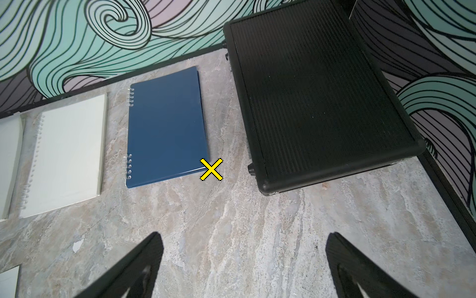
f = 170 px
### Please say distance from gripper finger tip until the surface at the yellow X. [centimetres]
20.6 centimeters.

